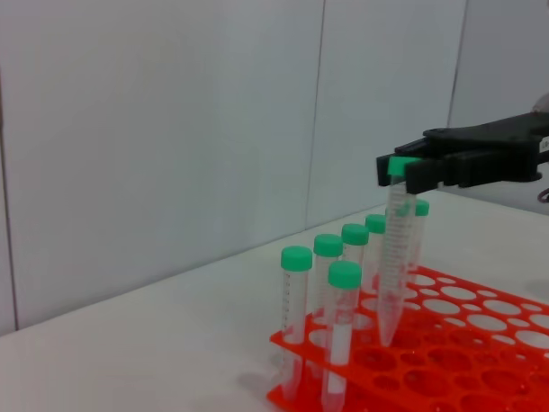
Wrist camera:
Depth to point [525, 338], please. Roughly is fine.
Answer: 18 inches.
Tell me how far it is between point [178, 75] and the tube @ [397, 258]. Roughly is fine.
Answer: 11 inches.
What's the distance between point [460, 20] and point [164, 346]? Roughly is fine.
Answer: 29 inches.
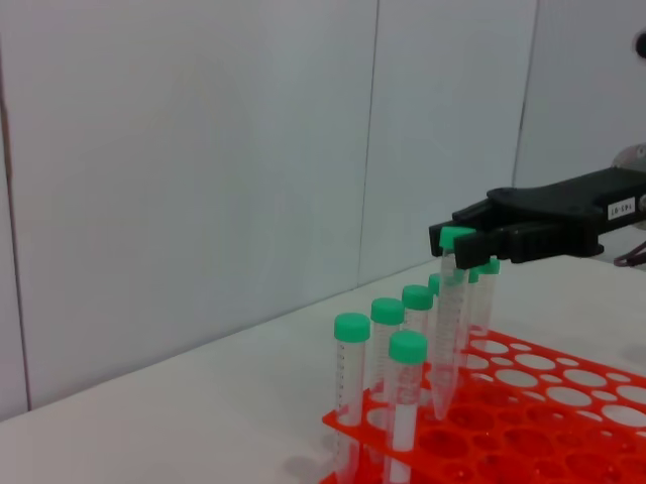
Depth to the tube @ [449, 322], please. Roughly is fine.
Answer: 15 inches.
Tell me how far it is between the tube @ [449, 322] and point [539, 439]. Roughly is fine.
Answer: 3 inches.
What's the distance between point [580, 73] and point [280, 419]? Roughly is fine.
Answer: 27 inches.
